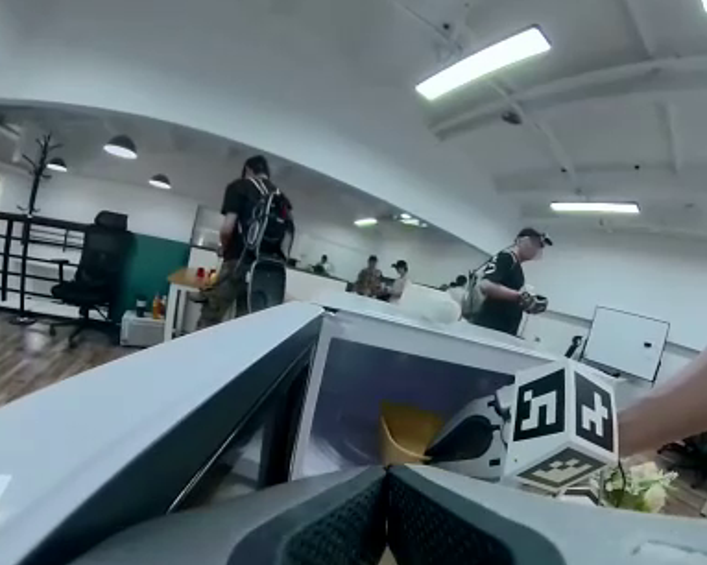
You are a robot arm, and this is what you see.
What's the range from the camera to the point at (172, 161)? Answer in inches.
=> 175.7 in
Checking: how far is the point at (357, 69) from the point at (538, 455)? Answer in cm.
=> 421.6 cm
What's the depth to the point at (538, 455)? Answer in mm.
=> 146 mm
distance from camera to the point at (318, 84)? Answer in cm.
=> 308.9 cm
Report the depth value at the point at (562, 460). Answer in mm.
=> 138 mm
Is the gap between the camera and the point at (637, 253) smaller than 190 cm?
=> nope
